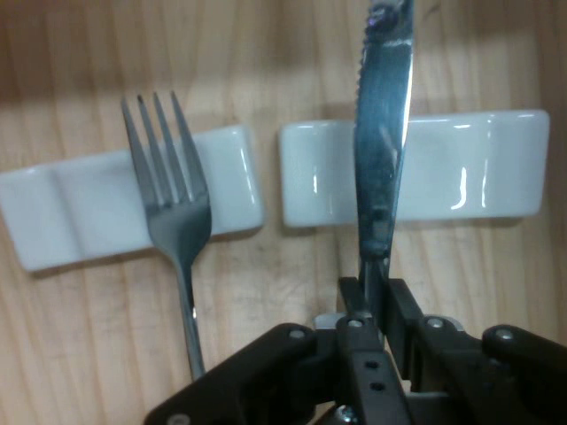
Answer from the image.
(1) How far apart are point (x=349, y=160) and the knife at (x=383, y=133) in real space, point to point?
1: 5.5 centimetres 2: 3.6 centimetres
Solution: 1
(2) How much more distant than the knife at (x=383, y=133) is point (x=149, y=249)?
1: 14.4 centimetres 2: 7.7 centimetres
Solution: 2
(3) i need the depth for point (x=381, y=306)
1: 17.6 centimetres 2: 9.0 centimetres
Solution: 1
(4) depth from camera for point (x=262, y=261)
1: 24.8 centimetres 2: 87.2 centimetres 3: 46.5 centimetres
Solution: 1
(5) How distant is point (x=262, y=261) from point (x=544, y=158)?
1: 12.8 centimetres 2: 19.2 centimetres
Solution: 1
